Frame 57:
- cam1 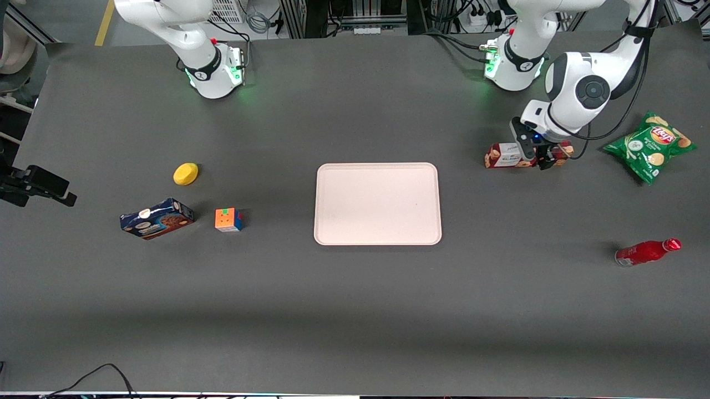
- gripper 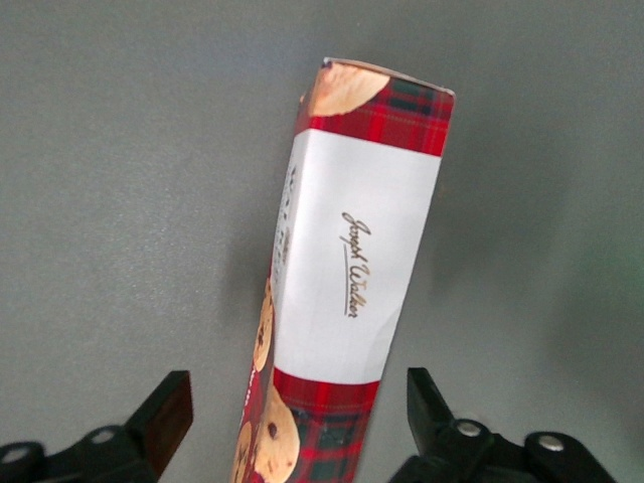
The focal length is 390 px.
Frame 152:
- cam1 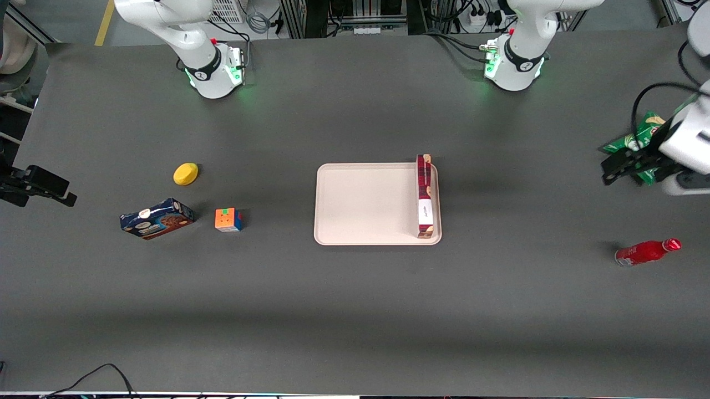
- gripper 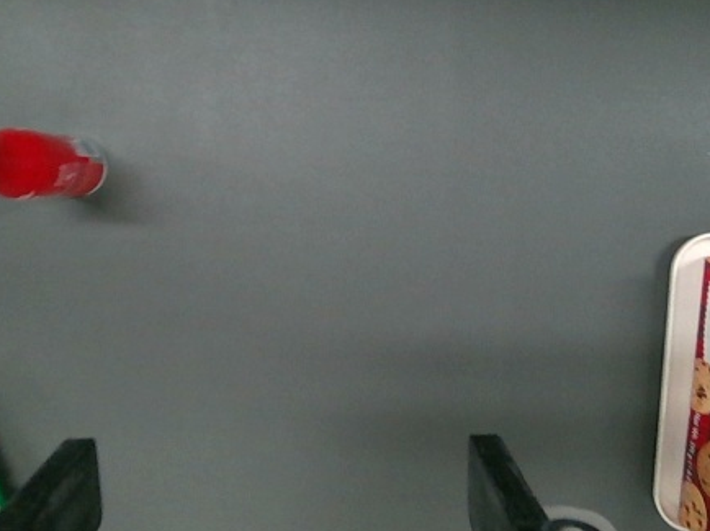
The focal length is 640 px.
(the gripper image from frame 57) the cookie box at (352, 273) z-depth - 113mm
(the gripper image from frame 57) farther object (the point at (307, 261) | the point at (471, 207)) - the point at (471, 207)
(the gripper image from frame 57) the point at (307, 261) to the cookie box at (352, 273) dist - 14mm
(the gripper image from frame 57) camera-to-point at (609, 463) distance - 247mm
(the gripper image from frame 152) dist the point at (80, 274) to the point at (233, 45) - 252mm
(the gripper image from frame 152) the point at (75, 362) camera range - 587mm
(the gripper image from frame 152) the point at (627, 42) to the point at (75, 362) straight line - 575mm
